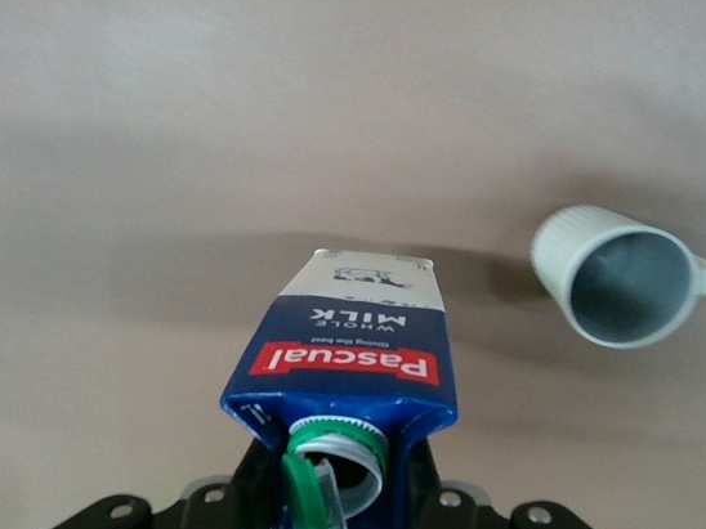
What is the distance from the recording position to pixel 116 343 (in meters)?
0.464

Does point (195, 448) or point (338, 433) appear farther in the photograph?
point (195, 448)

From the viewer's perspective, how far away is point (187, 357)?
1.511 ft

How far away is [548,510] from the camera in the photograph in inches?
4.15

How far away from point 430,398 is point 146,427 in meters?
0.434

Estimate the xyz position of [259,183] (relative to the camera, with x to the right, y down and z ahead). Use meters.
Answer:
(-0.075, -0.065, 0.409)

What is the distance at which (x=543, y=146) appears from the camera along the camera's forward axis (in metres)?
0.379

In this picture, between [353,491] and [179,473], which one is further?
[179,473]

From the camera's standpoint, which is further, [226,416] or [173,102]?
[226,416]

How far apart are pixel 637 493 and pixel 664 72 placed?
14.69 inches

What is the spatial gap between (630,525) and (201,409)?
1.418 ft

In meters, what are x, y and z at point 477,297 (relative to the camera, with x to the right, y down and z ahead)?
(0.105, 0.028, 0.417)

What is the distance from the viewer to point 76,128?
0.411 m

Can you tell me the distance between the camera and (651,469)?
44.3 centimetres

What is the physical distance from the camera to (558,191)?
38.7 cm

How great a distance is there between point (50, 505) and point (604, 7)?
686 mm

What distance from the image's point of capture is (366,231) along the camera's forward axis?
0.411 metres
